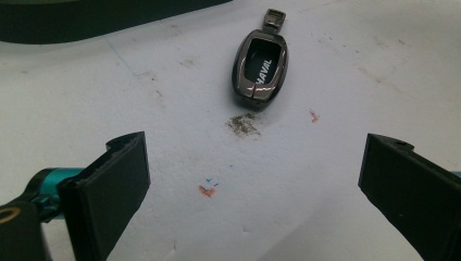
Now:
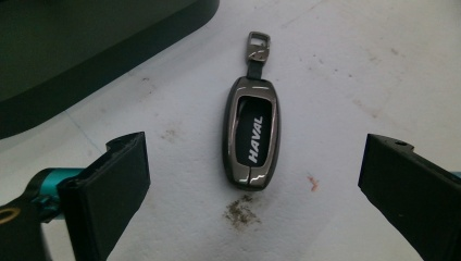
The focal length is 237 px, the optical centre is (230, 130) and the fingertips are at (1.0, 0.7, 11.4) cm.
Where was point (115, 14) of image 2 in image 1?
out of view
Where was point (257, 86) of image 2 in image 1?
[269, 35]
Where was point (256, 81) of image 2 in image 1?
[269, 33]
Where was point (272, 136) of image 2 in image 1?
[278, 68]
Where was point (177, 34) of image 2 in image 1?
[206, 0]
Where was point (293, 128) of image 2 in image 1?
[299, 77]
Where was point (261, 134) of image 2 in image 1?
[269, 70]
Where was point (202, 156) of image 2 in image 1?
[214, 81]
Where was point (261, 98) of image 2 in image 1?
[272, 42]
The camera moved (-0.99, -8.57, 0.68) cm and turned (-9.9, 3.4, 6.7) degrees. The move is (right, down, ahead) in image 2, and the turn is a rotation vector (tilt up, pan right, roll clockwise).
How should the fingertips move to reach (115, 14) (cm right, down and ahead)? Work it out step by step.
Match in image 1: out of view, so can't triangulate
Depth by eye ≈ 22.1 cm
Right of the camera = (x - centre x) * depth / focal length = (115 - 230) * 22.1 / 237 = -10.7 cm
Down from the camera = (y - centre y) * depth / focal length = (14 - 130) * 22.1 / 237 = -10.8 cm
Offset = (right, down, depth) - fingertips = (-10.7, -10.8, 22.1) - (1.0, 0.7, 11.4) = (-11.7, -11.5, 10.7) cm
Between the fingers? no
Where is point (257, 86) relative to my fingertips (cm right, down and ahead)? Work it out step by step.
Match in image 1: (269, 35)
Lens distortion: small
Corrected for the turn = (269, 35) rotated by (9.9, -3.4, -6.7) degrees = (243, -19)
Shift in y = -19 - 86 = -105 px
Pixels from centre = -19 - 130 = -149 px
Depth = (focal length * move down - pixels from centre * move ahead) / shift = (237 * (-8.57) - (-149) * 0.68) / (-105) = (-2031.09 - (-101.32)) / (-105) = -1929.77 / (-105) = 18.4 cm
Right of the camera = (x - centre x) * depth / focal length = (257 - 230) * 18.4 / 237 = 2.1 cm
Down from the camera = (y - centre y) * depth / focal length = (86 - 130) * 18.4 / 237 = -3.4 cm
Offset = (right, down, depth) - fingertips = (2.1, -3.4, 18.4) - (1.0, 0.7, 11.4) = (1.1, -4.1, 7.0) cm
Between the fingers? no
